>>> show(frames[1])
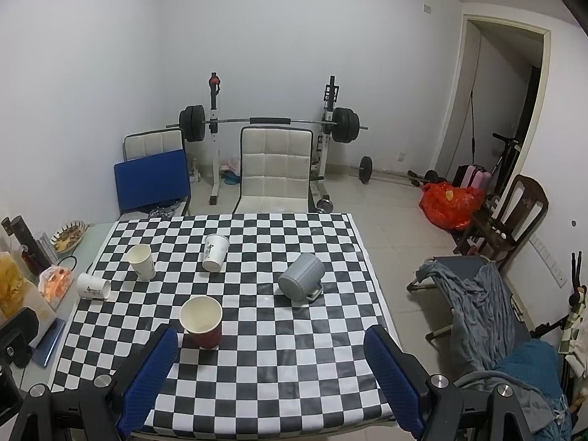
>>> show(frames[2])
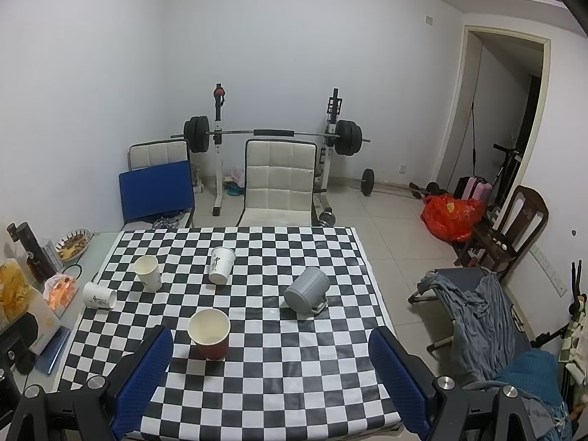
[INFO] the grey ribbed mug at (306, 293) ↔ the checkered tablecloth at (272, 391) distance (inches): 10
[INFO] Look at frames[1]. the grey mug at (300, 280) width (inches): 5
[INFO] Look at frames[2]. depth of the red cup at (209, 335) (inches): 20
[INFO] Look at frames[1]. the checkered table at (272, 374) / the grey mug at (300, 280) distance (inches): 9
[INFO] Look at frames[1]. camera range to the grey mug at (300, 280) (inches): 24
